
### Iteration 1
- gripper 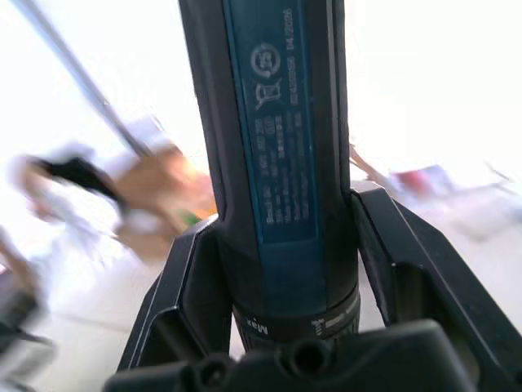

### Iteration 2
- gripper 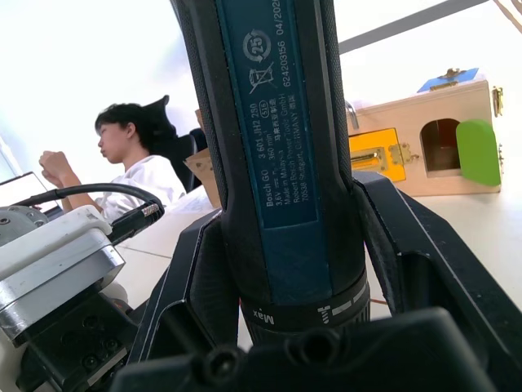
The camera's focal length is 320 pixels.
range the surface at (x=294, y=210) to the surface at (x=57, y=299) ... 8.2 cm
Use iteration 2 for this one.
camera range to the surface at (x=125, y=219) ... 13.7 cm
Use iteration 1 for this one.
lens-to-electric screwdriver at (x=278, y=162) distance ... 6.6 cm
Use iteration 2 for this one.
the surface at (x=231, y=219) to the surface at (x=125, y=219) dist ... 7.8 cm
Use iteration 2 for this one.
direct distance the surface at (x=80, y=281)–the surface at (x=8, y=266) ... 2.0 cm
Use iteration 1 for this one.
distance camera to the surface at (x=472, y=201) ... 41.8 cm
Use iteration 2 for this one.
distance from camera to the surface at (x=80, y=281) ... 10.2 cm
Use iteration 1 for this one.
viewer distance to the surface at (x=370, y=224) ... 6.6 cm
